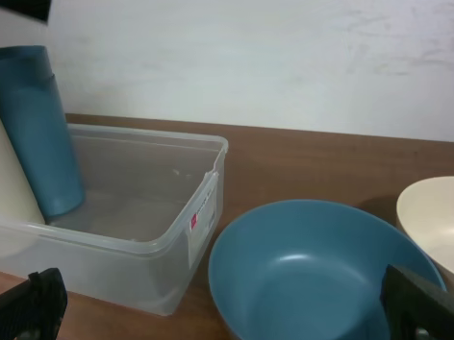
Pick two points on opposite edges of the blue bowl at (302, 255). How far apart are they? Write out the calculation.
True size ≈ 16.6 cm
Opposite edges: (209, 272), (438, 272)
Size in the image = 438 − 209 = 229 px
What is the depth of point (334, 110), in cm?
57.3
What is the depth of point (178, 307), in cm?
28.3
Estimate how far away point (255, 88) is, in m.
0.60
